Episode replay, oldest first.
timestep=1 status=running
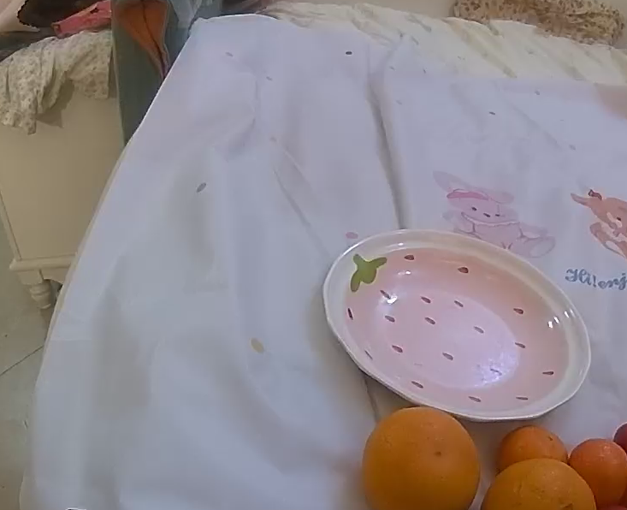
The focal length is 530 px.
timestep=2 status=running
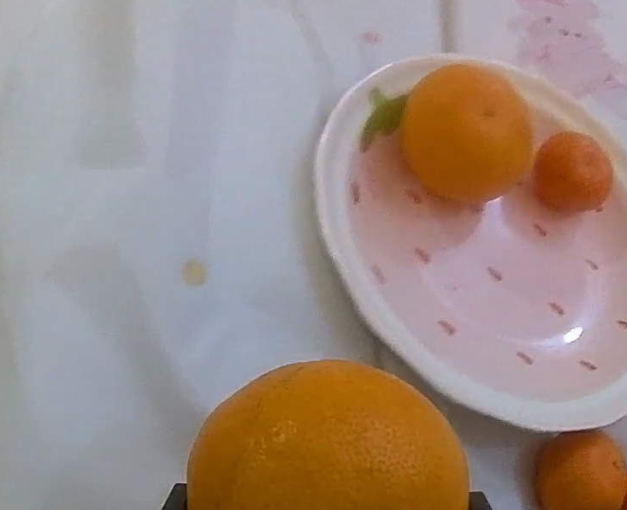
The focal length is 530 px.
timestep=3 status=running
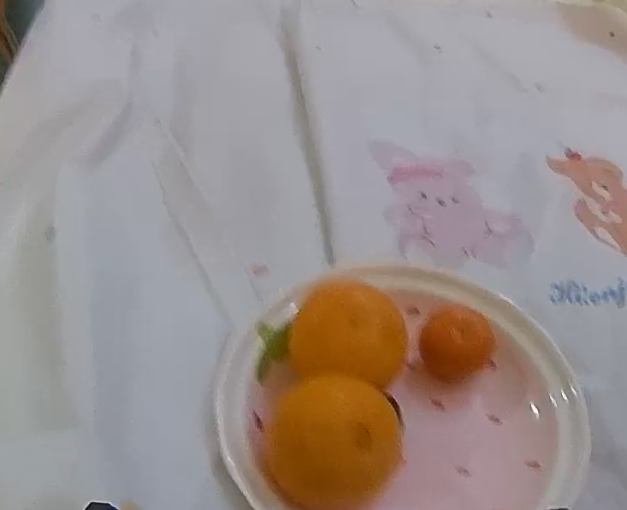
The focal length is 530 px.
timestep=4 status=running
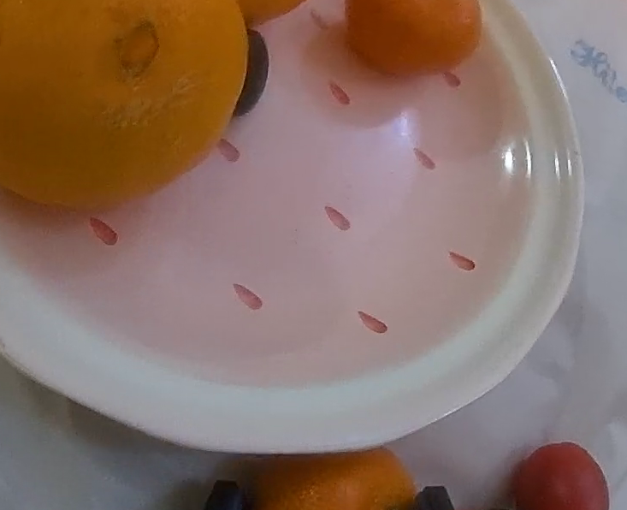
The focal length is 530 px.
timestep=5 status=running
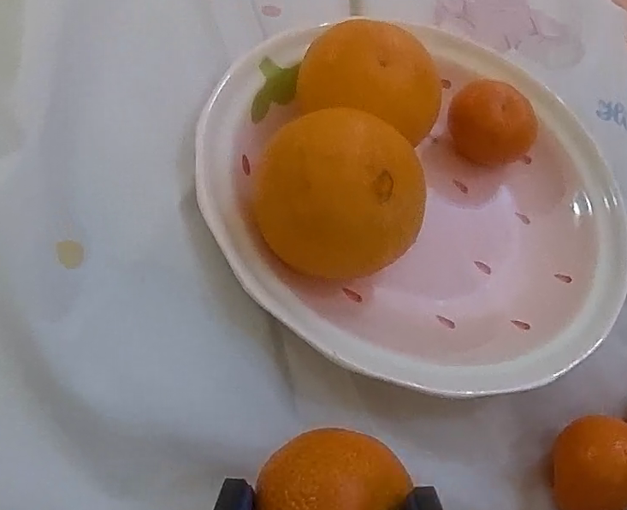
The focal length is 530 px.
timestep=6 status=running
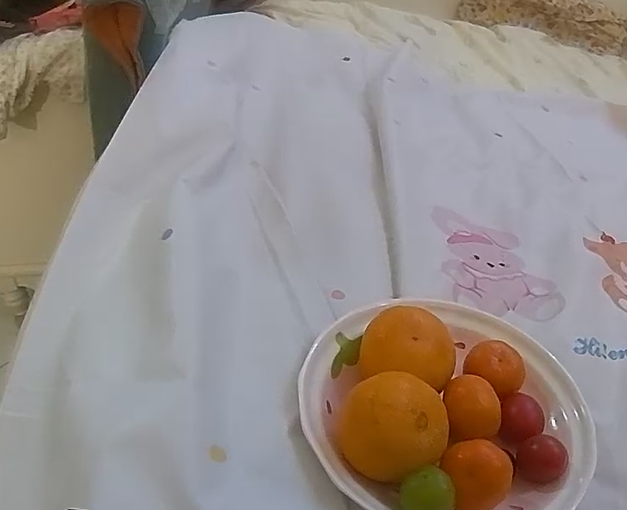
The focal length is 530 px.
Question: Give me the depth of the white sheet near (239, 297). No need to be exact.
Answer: approx. 0.37 m

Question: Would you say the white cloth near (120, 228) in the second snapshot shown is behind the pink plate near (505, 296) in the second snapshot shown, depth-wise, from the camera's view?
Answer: no

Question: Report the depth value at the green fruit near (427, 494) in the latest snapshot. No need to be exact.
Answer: approx. 0.24 m

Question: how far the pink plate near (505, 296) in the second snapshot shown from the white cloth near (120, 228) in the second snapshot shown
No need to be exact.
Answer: approx. 0.17 m

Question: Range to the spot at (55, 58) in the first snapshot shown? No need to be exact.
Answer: approx. 0.73 m

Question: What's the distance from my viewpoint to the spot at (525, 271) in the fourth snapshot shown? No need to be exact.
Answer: approx. 0.15 m

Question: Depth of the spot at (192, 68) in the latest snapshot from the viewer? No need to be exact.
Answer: approx. 0.53 m

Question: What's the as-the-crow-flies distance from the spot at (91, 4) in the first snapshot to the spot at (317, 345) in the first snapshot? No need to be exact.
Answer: approx. 0.75 m

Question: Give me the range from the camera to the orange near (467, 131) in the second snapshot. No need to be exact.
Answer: approx. 0.21 m

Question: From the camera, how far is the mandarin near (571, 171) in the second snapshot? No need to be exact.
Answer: approx. 0.24 m

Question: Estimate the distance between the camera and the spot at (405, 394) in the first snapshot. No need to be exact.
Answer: approx. 0.29 m

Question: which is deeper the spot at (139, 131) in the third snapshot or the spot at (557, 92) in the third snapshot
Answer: the spot at (557, 92) in the third snapshot

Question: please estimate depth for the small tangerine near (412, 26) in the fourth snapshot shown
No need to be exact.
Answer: approx. 0.15 m

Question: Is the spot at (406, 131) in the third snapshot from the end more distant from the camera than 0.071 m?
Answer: yes

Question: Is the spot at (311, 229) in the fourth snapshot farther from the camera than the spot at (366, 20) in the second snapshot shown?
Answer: no

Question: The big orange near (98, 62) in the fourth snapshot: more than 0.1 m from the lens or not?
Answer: no

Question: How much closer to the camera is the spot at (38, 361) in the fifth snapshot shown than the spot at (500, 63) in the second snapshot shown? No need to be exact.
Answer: 0.14 m

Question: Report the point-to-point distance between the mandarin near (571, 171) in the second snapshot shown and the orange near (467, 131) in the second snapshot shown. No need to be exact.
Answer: approx. 0.07 m

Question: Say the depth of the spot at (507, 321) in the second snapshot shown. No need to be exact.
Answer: approx. 0.23 m

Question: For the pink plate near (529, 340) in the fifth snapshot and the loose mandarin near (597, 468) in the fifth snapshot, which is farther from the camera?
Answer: the pink plate

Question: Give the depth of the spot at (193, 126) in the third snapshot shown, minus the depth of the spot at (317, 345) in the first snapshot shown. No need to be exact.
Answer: 0.10 m

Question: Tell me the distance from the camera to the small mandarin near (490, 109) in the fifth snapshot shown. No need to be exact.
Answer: approx. 0.23 m

